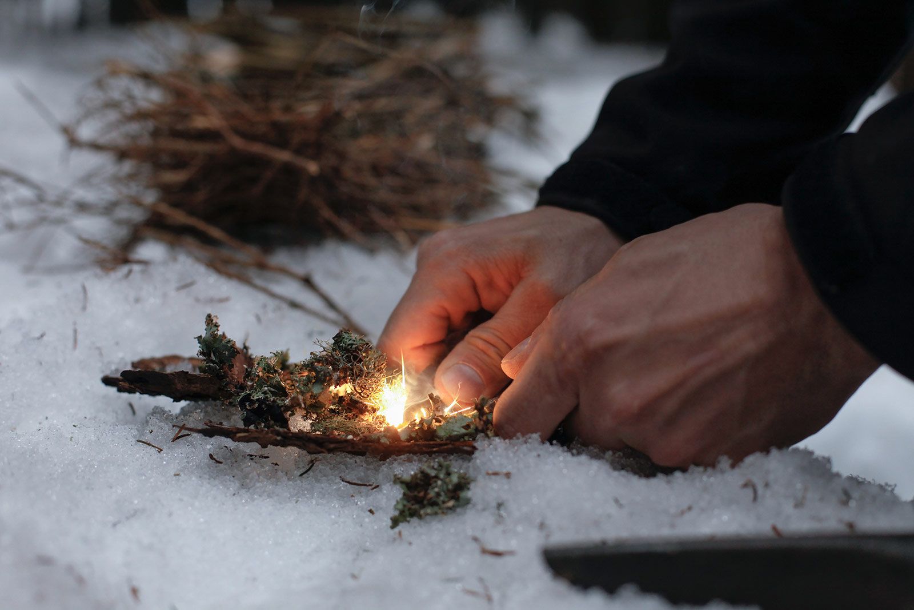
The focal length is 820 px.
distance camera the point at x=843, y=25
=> It's about 31.9 cm away.
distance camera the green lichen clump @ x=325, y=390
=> It's about 29.9 cm away.
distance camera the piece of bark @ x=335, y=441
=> It's about 27.2 cm away.
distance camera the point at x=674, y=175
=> It's about 35.8 cm away.
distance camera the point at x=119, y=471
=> It's about 27.5 cm away.
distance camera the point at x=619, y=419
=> It's about 27.4 cm away.
